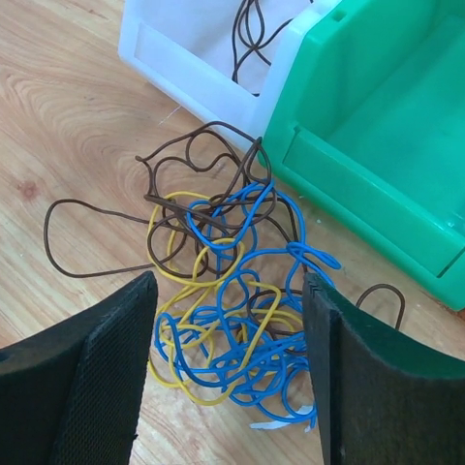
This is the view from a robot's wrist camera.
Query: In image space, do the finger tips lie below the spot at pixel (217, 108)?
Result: yes
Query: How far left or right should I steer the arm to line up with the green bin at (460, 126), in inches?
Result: 5.0 right
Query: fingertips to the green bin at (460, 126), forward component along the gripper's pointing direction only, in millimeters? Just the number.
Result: 118
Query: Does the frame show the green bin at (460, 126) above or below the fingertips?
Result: above
